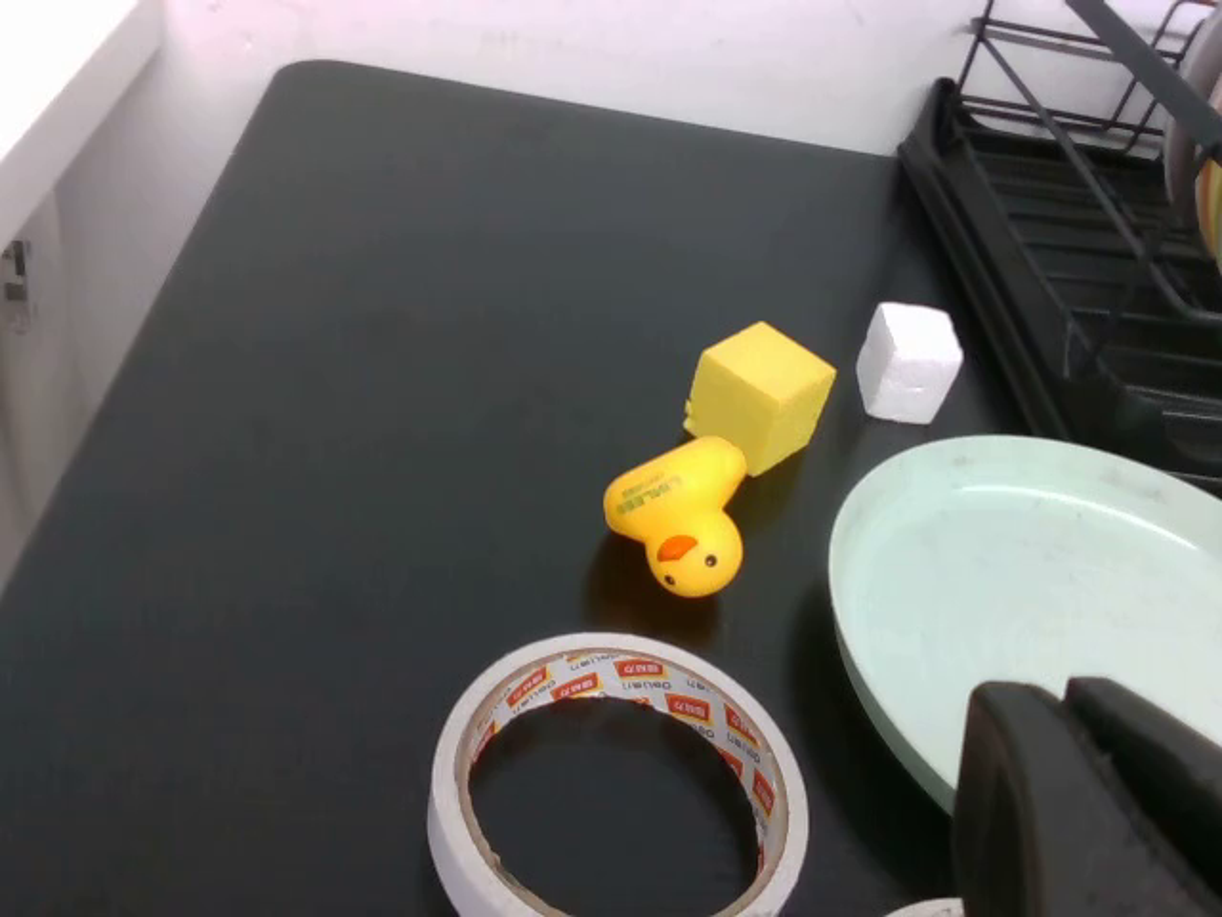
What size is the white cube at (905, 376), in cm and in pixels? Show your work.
Real span: about 4.8 cm
Endpoints: (895, 419), (923, 306)
Apparent span = sqrt((923 - 895)^2 + (419 - 306)^2) = 116 px
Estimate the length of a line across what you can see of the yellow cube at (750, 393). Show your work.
Real span: about 5.2 cm
Endpoints: (700, 360), (811, 434)
Apparent span = sqrt((811 - 700)^2 + (434 - 360)^2) = 133 px
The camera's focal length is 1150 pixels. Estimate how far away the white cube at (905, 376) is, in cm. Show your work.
Depth = focal length * real span / apparent span = 1150 * 4.8 / 116 = 47.6 cm
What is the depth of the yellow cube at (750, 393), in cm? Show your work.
Depth = focal length * real span / apparent span = 1150 * 5.2 / 133 = 45.0 cm
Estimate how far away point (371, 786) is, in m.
0.302
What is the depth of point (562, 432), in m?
0.430
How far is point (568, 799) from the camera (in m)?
0.309
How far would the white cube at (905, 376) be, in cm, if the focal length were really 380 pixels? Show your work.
Depth = focal length * real span / apparent span = 380 * 4.8 / 116 = 15.7 cm
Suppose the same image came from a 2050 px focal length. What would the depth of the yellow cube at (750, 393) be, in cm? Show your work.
Depth = focal length * real span / apparent span = 2050 * 5.2 / 133 = 80.2 cm
